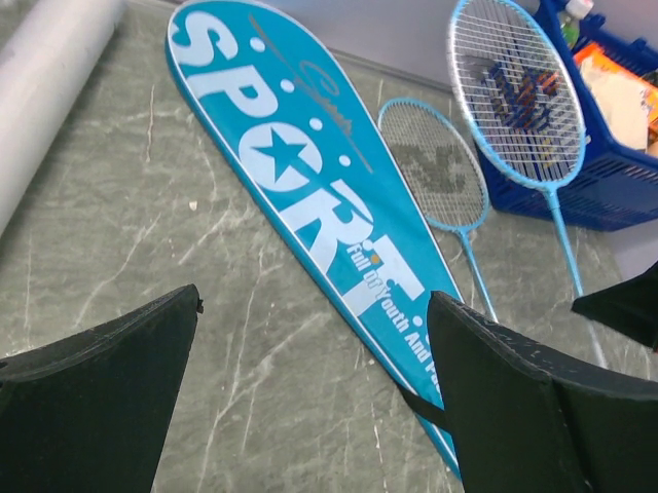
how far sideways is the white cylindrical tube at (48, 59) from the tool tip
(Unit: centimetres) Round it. left by 25 cm
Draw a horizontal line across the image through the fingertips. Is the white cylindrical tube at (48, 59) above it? yes
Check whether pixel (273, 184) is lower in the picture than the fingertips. no
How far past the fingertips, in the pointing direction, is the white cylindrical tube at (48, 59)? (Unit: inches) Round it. around 11 in
